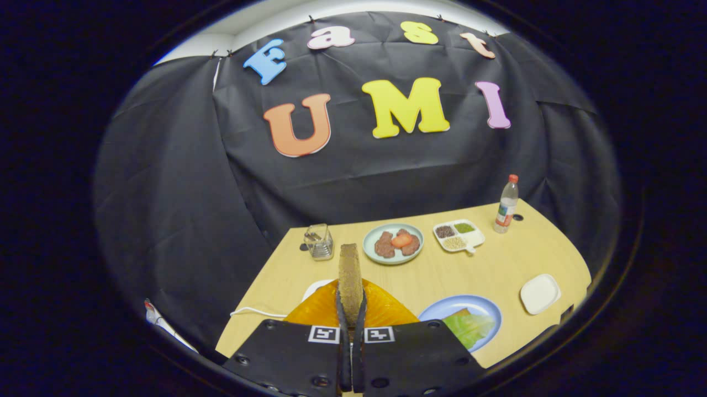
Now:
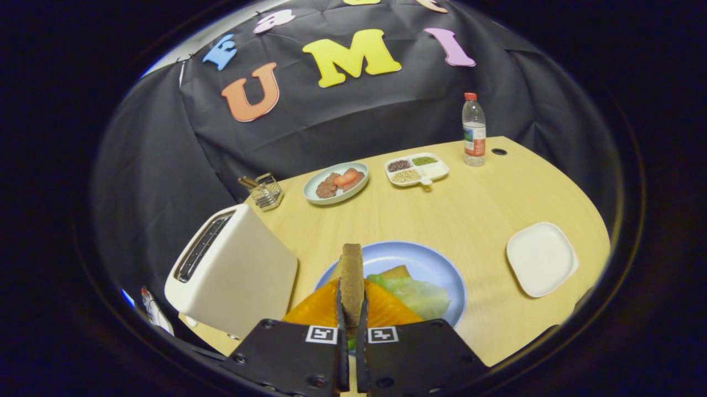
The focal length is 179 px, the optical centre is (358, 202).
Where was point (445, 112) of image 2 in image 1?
[477, 176]
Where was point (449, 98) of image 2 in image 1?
[483, 162]
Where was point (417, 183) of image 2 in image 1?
[463, 249]
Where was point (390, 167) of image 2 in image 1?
[438, 233]
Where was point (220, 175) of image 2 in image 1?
[249, 205]
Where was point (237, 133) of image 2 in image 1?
[277, 166]
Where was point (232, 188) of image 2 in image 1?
[261, 223]
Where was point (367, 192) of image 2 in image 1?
[423, 255]
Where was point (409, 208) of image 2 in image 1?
[459, 271]
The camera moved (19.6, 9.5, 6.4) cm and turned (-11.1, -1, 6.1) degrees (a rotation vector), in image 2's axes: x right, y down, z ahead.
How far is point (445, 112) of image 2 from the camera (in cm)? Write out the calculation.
Match in image 1: (477, 176)
Lens distortion: too large to triangulate
Depth ≈ 60.8 cm
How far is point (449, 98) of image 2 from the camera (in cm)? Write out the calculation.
Match in image 1: (483, 162)
Lens distortion: too large to triangulate
Depth ≈ 56.2 cm
